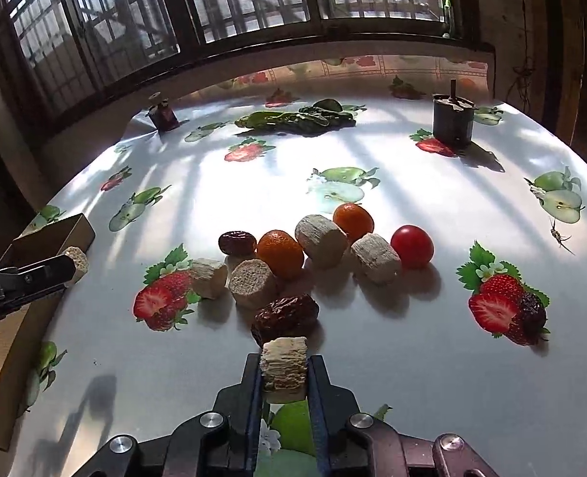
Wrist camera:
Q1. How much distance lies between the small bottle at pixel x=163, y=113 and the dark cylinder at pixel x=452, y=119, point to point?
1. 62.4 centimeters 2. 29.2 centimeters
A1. 1

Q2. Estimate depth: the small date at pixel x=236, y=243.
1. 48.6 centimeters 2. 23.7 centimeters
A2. 2

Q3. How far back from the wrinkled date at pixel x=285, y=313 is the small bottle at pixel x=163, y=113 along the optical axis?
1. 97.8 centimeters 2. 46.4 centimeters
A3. 2

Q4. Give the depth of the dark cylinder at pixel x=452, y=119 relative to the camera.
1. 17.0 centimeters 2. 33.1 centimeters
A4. 2

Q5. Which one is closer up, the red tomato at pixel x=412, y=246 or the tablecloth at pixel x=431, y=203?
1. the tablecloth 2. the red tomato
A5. 2

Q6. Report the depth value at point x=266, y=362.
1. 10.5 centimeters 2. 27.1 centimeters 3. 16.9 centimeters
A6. 1

